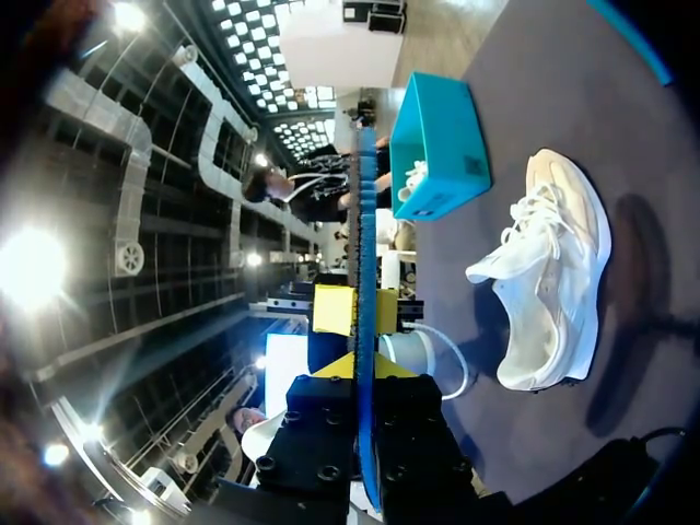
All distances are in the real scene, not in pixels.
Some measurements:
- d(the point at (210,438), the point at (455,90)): 7.42m
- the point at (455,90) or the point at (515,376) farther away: the point at (455,90)
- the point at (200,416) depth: 3.78m
